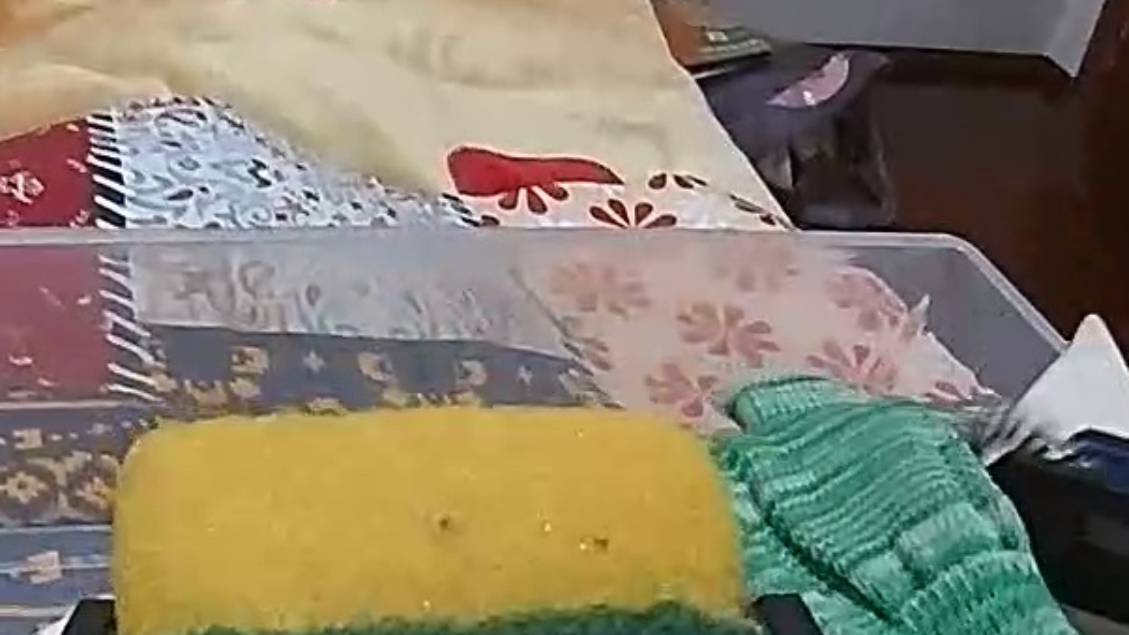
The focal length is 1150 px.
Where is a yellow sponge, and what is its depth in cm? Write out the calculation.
Position in the image: (431, 587)
Edges: (117, 607), (739, 573)
Size in the image = √((739 − 117)² + (607 − 573)²) = 623 px
Physical size ≈ 5.9 cm
Distance from the camera = focal length × physical size ÷ size in the image = 1150 × 5.9 ÷ 623 = 10.9 cm
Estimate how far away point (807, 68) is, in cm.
136.5
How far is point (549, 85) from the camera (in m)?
0.593
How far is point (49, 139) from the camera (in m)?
0.381
